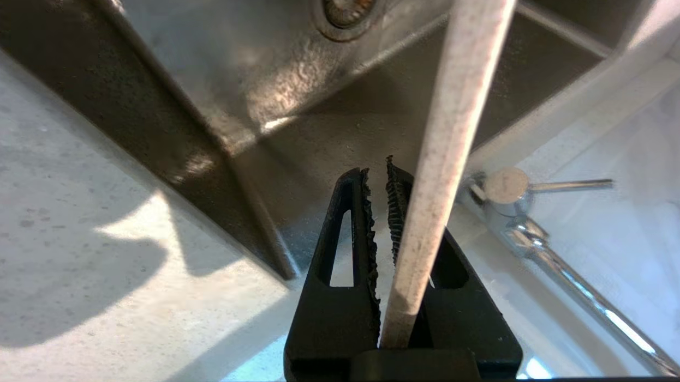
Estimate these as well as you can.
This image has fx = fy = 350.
* **the spot at <336, 79> depth estimate:** 49.4 centimeters
* **closer to camera (the spot at <227, 361> vs the spot at <311, 129>):** The spot at <227, 361>
* **the spot at <261, 126> rearward offset from the spot at <144, 161>:** 29.1 centimeters
* **the spot at <210, 358> camera distance:** 37.2 centimeters
* **dist the spot at <336, 79> to the spot at <311, 129>:** 8.2 centimeters
